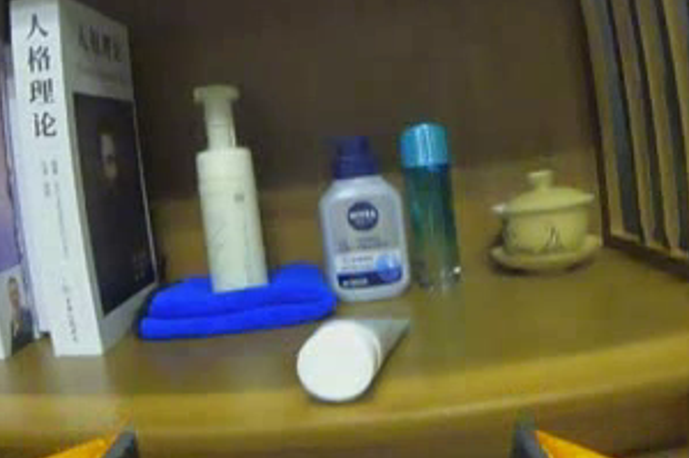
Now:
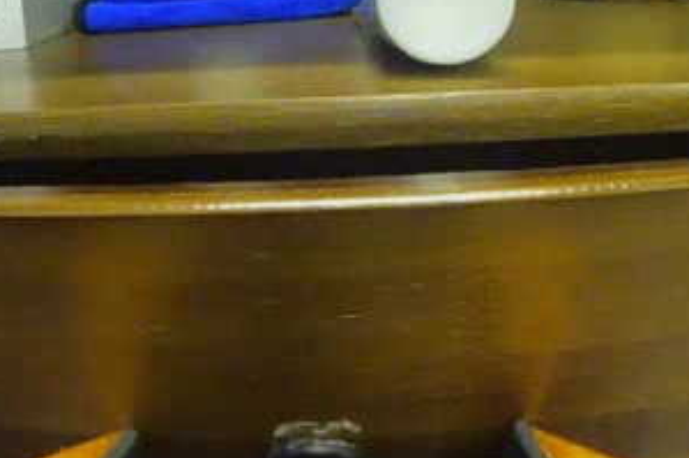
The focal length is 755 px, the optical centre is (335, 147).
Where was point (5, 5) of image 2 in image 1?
[86, 326]
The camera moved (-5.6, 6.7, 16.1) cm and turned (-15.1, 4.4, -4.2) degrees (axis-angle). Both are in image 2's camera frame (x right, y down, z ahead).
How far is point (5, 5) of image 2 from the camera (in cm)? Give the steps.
Match in image 1: (86, 326)
Lens distortion: too large to triangulate
Estimated depth ≈ 29.8 cm
